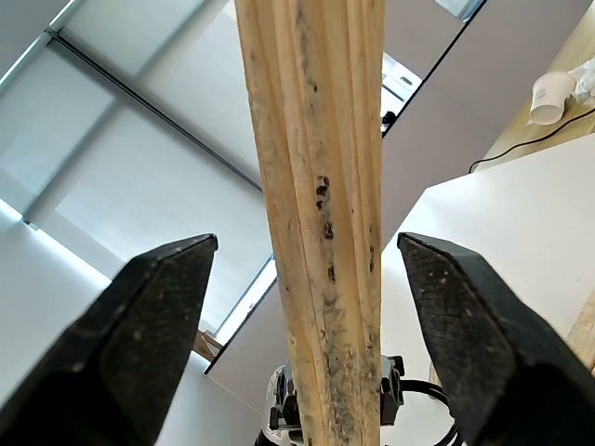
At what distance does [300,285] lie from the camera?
0.302 feet

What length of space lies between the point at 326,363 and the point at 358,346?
0.013 metres

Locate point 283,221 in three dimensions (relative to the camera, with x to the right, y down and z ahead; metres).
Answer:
(-0.006, -0.005, 0.094)

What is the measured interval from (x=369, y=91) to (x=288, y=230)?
4.8cm

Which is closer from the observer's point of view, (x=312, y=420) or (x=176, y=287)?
(x=176, y=287)

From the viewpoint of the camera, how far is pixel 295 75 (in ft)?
0.264

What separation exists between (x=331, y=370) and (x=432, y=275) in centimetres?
5.0

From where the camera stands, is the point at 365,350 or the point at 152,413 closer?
the point at 152,413

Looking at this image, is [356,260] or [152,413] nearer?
[152,413]

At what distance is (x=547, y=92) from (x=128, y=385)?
78.8 centimetres

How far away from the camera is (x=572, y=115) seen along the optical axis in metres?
0.497

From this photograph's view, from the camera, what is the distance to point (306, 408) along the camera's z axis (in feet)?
0.355

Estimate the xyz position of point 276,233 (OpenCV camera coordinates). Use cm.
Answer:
(-0.8, -0.1, 9.0)

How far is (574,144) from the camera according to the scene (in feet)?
1.409

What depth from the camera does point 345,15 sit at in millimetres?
78

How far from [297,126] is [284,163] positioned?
0.011 m

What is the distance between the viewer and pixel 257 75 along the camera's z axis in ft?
0.282

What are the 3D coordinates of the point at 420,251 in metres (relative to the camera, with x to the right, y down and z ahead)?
(0.036, 0.005, 0.085)

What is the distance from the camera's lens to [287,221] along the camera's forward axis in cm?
9.5

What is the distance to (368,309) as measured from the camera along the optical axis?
3.71 inches
